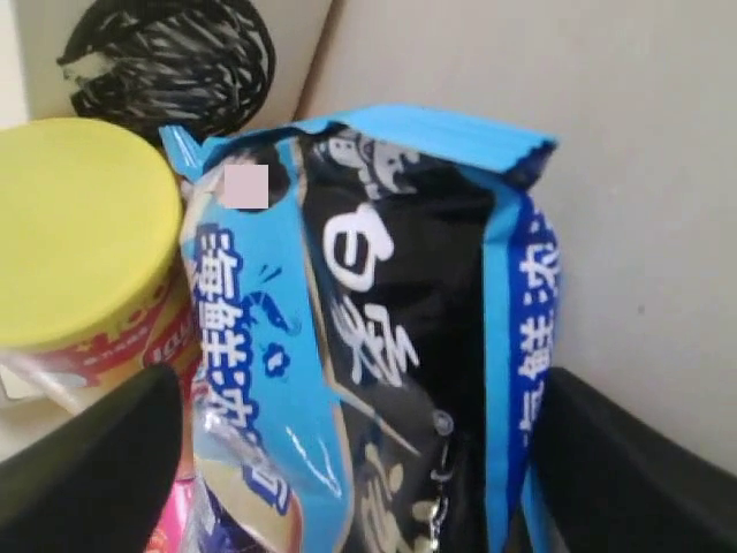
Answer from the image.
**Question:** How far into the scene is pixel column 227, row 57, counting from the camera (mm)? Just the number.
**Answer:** 186

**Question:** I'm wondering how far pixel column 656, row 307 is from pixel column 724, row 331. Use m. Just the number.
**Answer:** 0.012

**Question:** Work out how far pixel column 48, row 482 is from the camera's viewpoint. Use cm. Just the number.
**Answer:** 7.3

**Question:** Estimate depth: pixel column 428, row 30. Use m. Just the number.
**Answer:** 0.148

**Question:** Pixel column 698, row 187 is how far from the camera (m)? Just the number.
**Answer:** 0.093

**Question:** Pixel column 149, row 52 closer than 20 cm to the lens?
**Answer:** Yes.

